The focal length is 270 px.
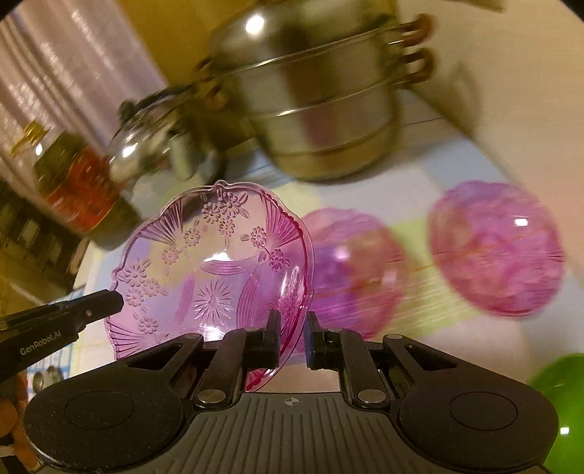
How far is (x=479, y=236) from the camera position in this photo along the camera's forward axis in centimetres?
25.7

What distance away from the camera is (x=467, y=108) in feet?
1.07

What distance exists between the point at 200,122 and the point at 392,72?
1.253ft

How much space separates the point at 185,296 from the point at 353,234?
0.19 m

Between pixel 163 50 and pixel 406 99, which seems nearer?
pixel 163 50

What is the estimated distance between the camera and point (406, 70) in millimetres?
274

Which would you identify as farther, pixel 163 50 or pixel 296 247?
pixel 163 50

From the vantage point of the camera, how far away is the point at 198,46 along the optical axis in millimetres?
384

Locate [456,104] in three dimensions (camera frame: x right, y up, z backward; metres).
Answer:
(0.298, 0.260, -0.353)

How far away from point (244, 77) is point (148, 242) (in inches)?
8.87

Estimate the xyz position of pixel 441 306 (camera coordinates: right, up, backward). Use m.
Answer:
(0.164, -0.056, -0.248)

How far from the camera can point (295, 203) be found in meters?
0.39

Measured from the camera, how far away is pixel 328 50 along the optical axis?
0.765 feet

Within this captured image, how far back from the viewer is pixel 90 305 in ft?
0.54

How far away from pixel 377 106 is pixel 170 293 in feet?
1.07

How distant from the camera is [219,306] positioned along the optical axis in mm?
191

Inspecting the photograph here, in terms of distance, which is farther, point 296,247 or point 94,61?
point 94,61
